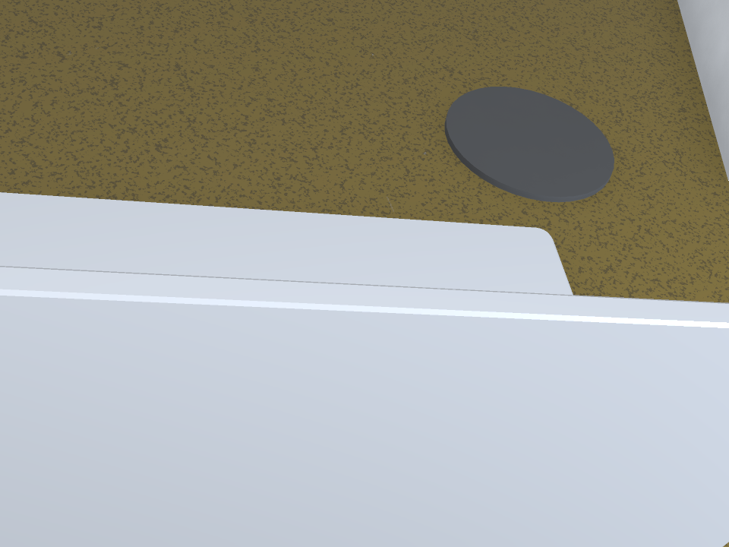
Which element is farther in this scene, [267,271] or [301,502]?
[267,271]

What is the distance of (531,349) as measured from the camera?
29.7 centimetres

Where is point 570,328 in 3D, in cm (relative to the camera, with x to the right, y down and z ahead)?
(5.2, 1.4, 29.1)

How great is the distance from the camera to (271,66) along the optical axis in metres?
0.682

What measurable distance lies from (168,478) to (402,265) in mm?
246

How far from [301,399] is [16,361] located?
0.246 ft

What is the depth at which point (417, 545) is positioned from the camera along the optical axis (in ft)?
1.320

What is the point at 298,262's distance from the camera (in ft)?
1.800

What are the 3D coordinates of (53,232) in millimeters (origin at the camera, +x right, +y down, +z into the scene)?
(-143, -19, 529)

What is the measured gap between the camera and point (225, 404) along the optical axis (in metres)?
0.305

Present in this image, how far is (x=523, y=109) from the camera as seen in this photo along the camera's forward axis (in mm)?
699

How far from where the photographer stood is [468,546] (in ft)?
1.341

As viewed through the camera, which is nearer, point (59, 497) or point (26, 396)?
point (26, 396)

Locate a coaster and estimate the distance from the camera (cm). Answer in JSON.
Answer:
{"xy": [529, 143], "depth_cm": 67.4}

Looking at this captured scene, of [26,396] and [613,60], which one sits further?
[613,60]

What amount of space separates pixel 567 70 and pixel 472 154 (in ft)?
0.445

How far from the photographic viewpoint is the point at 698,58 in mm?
788

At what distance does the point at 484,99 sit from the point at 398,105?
0.056 metres
